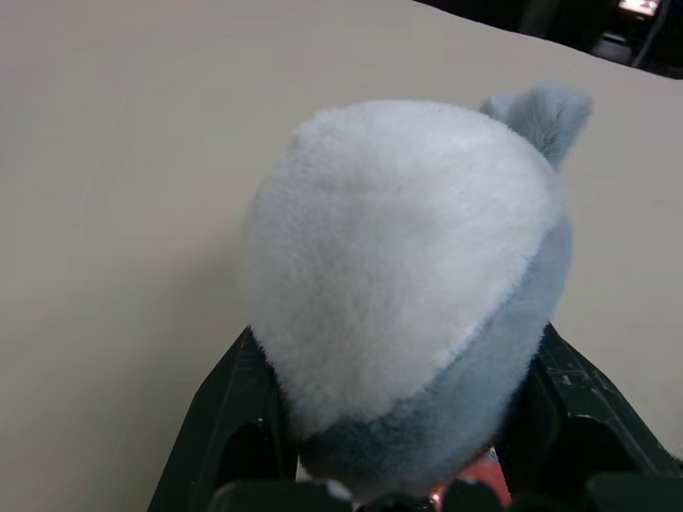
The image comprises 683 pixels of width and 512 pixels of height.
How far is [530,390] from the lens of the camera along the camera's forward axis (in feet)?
0.219

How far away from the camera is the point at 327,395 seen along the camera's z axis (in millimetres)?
63

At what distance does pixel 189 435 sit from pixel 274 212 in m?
0.036

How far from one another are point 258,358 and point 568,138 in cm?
7.6

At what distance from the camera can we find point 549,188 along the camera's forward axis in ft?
0.224

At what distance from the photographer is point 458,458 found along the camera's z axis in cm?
6.5

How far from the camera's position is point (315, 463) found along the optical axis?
0.068 m

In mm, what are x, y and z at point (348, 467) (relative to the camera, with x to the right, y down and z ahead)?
(1, 32, 65)

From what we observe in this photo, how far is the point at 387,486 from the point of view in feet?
0.212

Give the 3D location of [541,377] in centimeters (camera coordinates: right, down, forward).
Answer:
(3.1, 1.9, 6.6)

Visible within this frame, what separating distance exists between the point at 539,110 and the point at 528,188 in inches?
1.21

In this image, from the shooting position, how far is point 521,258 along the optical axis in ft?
0.199

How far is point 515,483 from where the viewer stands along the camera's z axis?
70 millimetres

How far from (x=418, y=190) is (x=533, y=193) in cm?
1.9

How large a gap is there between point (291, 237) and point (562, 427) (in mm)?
48

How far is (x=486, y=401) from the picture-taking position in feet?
0.206

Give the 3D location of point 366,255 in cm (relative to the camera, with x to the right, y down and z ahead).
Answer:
(0.3, -0.1, 6.0)
